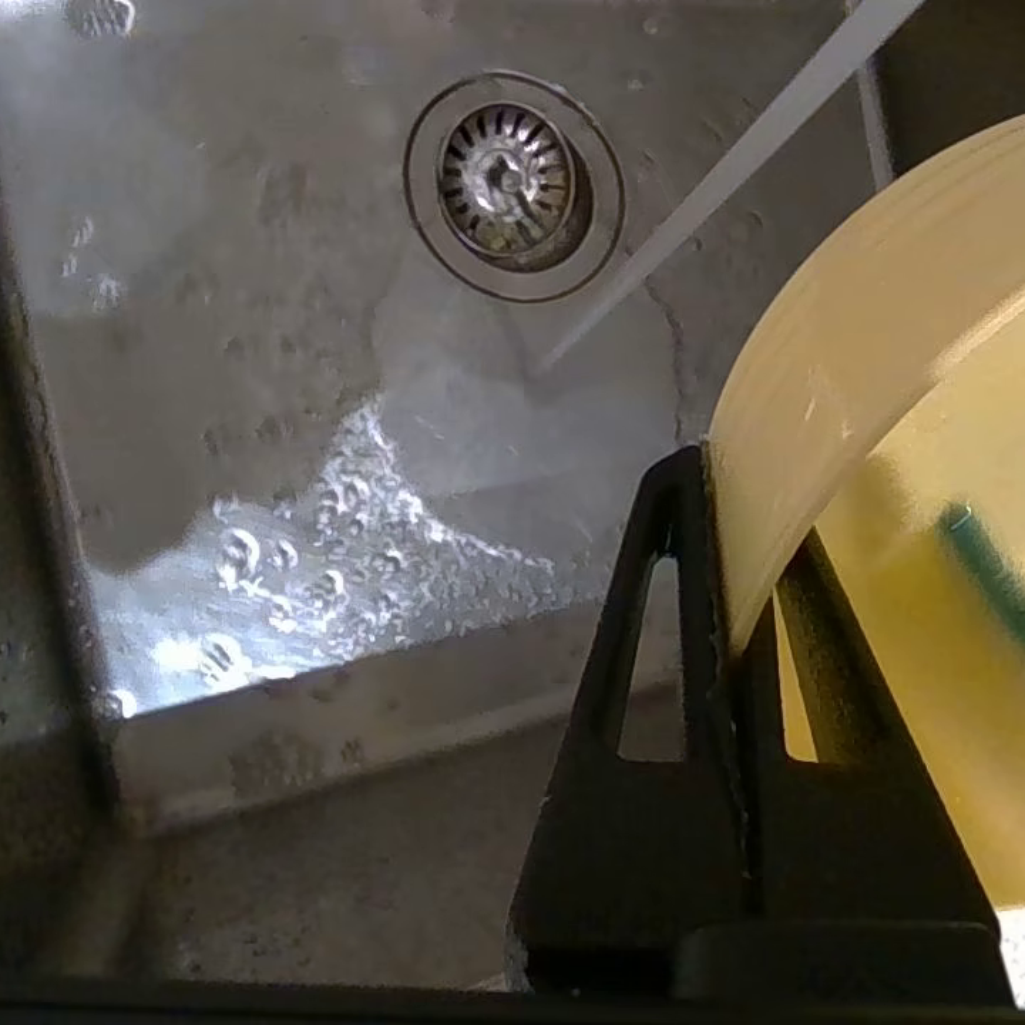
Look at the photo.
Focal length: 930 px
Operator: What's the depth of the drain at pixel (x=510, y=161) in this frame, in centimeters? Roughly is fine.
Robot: 48 centimeters
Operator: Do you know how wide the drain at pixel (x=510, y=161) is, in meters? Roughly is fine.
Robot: 0.12 meters
